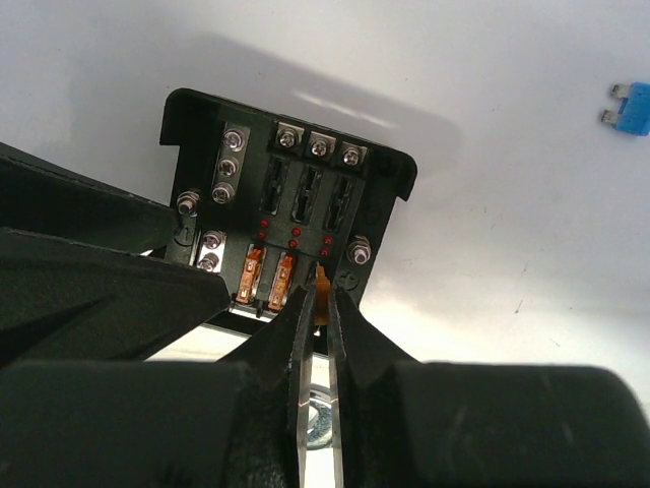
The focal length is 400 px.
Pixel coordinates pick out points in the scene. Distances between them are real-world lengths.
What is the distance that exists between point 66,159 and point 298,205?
0.106 meters

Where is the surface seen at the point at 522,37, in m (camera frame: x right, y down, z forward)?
(0.074, -0.080, 0.150)

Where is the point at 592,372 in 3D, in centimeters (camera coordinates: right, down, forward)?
(2.2, 1.1, 3.4)

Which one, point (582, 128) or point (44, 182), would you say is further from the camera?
point (582, 128)

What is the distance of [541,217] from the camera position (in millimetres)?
172

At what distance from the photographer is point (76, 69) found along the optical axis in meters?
0.158

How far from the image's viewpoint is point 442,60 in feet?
0.504

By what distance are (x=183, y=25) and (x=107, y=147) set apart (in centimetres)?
5.9

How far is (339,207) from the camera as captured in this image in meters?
0.149

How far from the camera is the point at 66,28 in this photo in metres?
0.154

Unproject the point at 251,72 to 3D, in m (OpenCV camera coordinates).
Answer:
(-0.030, -0.069, 0.157)

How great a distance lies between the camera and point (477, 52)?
152mm

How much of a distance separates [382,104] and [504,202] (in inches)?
2.63

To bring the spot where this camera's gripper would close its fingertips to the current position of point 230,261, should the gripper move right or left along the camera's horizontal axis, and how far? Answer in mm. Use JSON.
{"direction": "left", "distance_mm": 32}

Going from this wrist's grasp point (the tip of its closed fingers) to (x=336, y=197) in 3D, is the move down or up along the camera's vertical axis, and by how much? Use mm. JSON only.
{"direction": "up", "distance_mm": 36}

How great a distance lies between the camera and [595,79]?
0.154 meters

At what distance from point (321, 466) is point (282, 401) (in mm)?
178

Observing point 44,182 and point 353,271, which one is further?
point 353,271

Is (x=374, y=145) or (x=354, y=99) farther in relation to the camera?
(x=354, y=99)

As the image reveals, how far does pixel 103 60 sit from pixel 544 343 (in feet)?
0.757

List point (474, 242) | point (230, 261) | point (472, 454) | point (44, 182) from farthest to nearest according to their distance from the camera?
point (474, 242) > point (230, 261) > point (44, 182) > point (472, 454)

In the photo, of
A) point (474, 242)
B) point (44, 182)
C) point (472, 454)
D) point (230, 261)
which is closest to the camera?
point (472, 454)

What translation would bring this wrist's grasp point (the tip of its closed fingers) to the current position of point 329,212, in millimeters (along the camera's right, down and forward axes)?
(6, -30, -1)

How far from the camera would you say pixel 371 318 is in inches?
7.44

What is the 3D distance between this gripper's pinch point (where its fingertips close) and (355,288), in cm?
2.2

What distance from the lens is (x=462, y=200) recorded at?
170mm

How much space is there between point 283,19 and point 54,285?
4.80 inches
